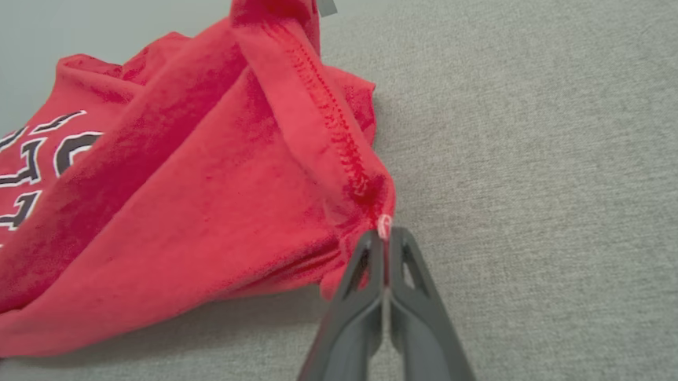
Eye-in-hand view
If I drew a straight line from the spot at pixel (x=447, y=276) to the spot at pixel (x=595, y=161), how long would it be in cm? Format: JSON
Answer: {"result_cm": 7.5}
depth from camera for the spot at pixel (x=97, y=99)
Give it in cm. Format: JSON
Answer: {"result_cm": 26.3}
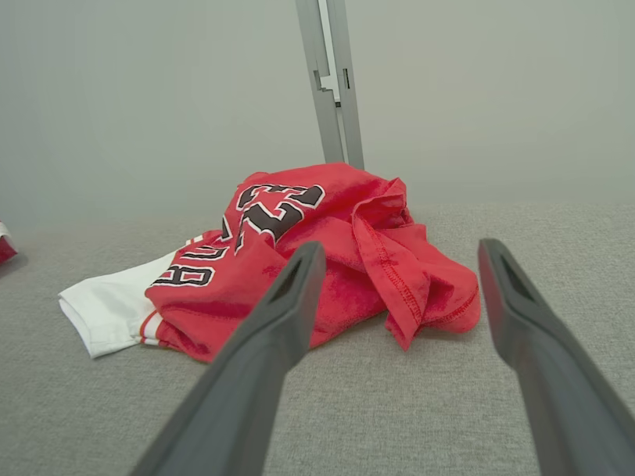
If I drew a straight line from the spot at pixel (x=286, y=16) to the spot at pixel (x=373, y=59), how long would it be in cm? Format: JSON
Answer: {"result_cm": 16.4}
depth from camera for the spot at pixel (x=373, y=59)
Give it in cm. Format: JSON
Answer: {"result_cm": 65.1}
